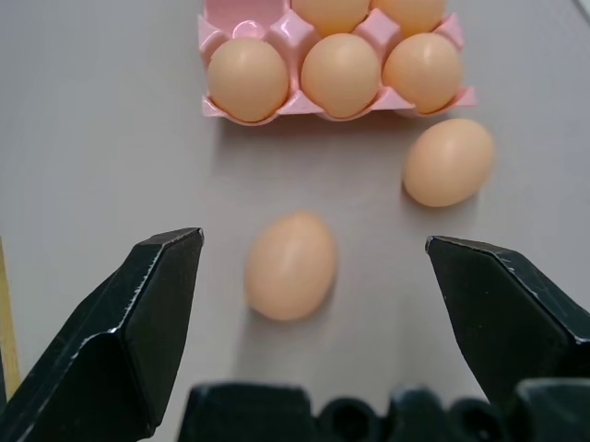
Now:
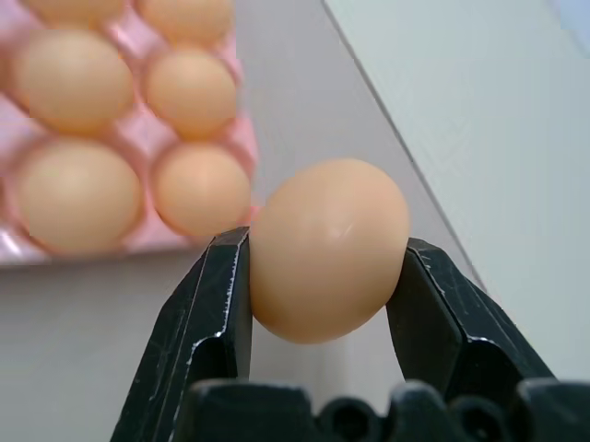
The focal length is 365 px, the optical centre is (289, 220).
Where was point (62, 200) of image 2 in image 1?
[337, 70]
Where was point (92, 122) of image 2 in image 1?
[347, 23]
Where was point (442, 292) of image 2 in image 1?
on the gripper
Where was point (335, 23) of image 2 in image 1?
out of view
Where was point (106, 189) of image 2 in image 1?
[363, 64]
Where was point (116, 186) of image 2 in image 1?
[369, 62]
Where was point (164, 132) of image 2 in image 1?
[393, 30]
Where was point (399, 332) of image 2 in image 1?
on the gripper
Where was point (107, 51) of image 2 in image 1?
out of view
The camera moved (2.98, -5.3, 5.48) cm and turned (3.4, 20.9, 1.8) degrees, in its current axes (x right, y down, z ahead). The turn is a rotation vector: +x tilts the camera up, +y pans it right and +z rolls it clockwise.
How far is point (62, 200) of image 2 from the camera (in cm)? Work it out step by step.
In image 1: (337, 70)
Lens distortion: small
With the camera's turn undone = (337, 70) rotated by (-3.4, -20.9, -1.8) degrees = (198, 93)
Disparity in x = 198 - 62 = 136 px
Pixels from centre = 198 - 289 = -91 px
Depth = (focal length · move right - pixels from centre · move ahead) / disparity = (365 · 2.98 - (-91) · 5.48) / 136 = (1087.7 - (-498.68)) / 136 = 1586.38 / 136 = 11.7 cm
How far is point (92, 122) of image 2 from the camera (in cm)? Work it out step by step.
In image 1: (347, 23)
Lens distortion: small
With the camera's turn undone = (347, 23) rotated by (-3.4, -20.9, -1.8) degrees = (207, 49)
Disparity in x = 207 - 92 = 115 px
Pixels from centre = 207 - 289 = -82 px
Depth = (focal length · move right - pixels from centre · move ahead) / disparity = (365 · 2.98 - (-82) · 5.48) / 115 = (1087.7 - (-449.36)) / 115 = 1537.06 / 115 = 13.4 cm
